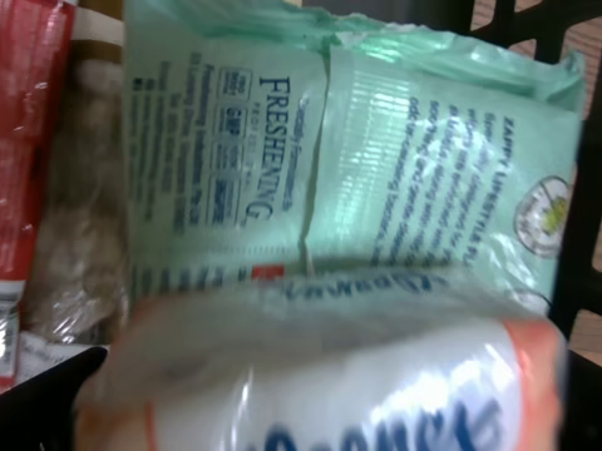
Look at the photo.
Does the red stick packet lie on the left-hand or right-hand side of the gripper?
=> left
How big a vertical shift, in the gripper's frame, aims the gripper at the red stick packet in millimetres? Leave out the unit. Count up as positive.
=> +70
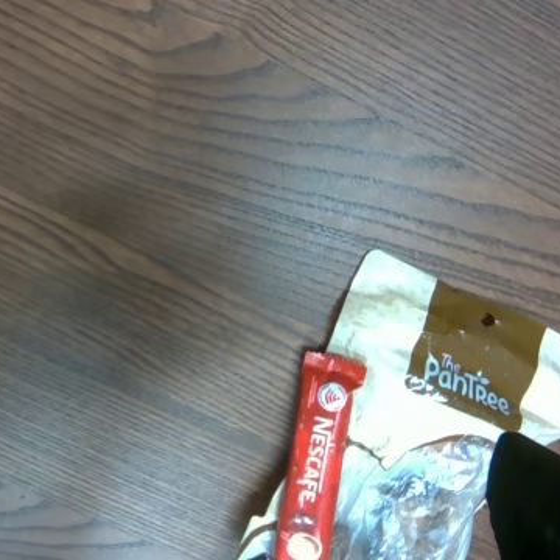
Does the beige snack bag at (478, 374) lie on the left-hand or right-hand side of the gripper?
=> right
